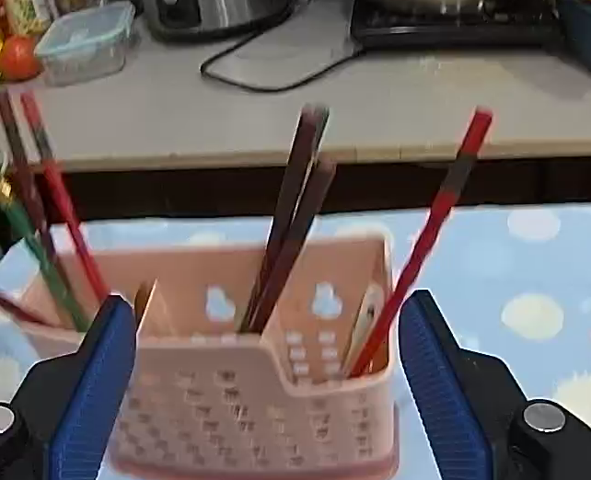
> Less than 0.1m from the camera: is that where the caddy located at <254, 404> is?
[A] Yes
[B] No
[B] No
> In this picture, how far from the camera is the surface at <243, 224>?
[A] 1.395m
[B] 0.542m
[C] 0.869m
[B] 0.542m
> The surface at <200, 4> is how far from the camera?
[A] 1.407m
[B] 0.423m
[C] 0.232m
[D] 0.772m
[D] 0.772m
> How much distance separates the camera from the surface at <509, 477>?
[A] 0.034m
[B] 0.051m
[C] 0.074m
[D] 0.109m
[C] 0.074m
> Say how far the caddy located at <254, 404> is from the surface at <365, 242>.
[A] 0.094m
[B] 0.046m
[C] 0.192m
[A] 0.094m
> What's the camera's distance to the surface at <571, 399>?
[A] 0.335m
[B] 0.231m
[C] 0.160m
[A] 0.335m
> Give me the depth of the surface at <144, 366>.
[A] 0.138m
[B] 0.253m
[B] 0.253m
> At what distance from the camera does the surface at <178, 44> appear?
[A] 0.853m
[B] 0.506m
[A] 0.853m
